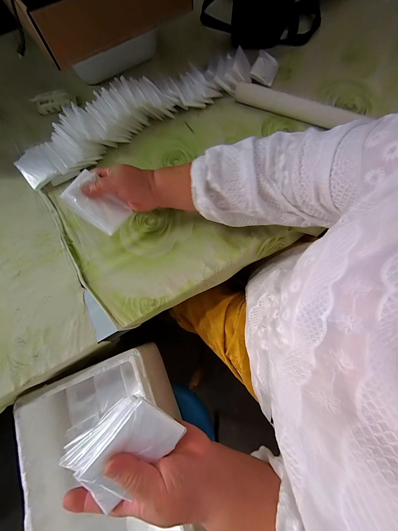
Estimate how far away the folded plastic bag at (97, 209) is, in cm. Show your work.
Opposite edges: (73, 180), (119, 227)
Physical size ≈ 11.3 cm
Apparent size = √((119 − 73)² + (227 − 180)²) = 66 px
Focal length ≈ 190 px
Distance from the camera = focal length × physical size / apparent size = 190 × 11.3 / 66 = 32.5 cm
